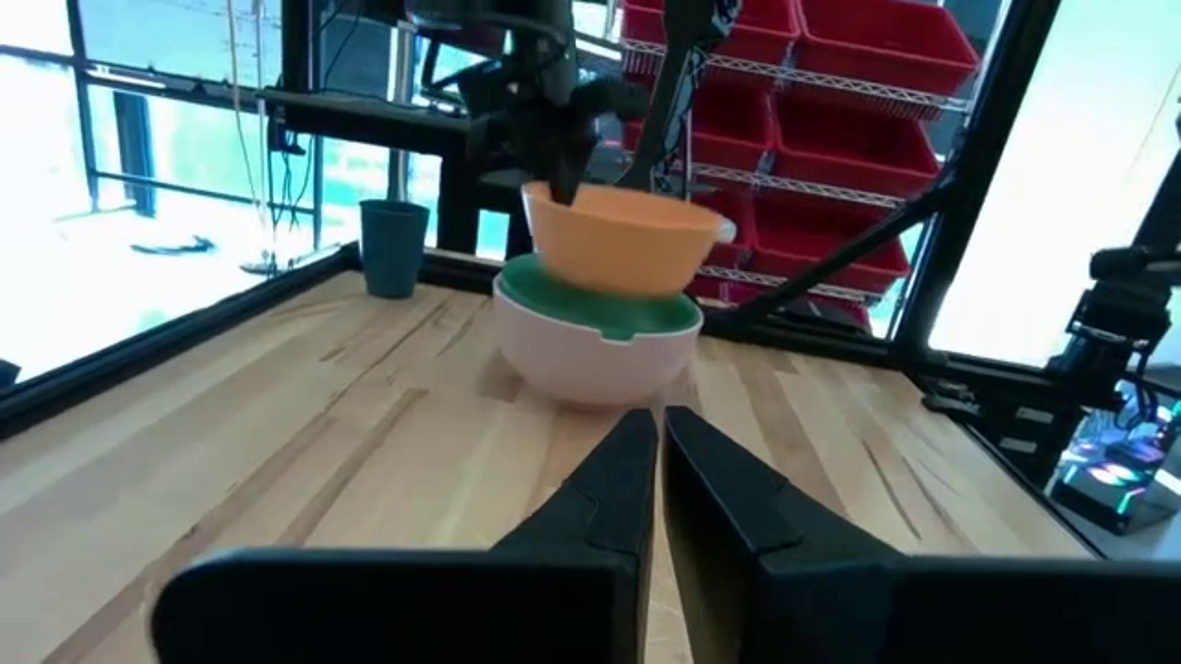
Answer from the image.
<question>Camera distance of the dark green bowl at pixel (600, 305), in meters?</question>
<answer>0.480</answer>
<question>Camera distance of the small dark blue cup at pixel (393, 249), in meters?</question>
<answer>0.685</answer>
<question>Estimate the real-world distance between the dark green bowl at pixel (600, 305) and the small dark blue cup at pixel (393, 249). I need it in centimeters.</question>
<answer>32.1</answer>
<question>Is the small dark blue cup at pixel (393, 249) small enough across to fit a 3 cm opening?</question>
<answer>no</answer>
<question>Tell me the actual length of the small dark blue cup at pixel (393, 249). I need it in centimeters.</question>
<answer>11.1</answer>
